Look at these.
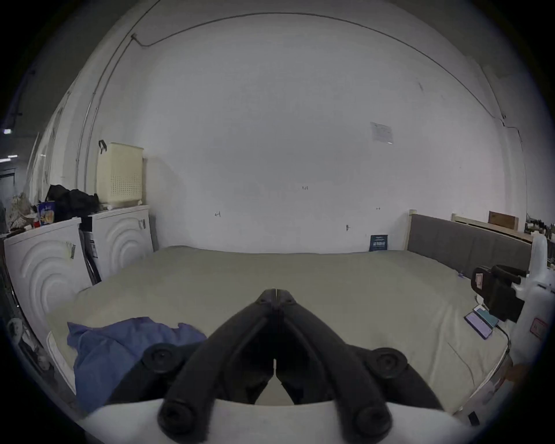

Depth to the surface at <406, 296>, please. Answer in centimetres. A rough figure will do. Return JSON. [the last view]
{"answer_cm": 52}
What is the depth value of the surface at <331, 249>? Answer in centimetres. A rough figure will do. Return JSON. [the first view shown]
{"answer_cm": 119}
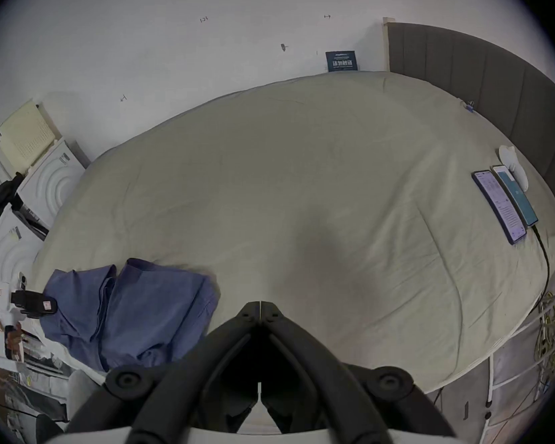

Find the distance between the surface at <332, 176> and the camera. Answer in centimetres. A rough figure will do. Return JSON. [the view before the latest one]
{"answer_cm": 112}
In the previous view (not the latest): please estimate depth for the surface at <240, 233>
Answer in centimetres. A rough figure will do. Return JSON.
{"answer_cm": 119}
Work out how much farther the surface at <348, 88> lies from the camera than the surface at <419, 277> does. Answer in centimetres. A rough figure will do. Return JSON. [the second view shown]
{"answer_cm": 36}
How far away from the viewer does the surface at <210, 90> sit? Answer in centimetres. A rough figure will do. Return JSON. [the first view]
{"answer_cm": 102}
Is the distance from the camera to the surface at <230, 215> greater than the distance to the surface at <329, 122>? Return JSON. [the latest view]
{"answer": false}
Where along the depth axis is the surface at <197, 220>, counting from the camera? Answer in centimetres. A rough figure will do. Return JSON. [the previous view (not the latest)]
{"answer_cm": 118}
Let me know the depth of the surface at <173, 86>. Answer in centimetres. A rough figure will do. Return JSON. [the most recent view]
{"answer_cm": 77}
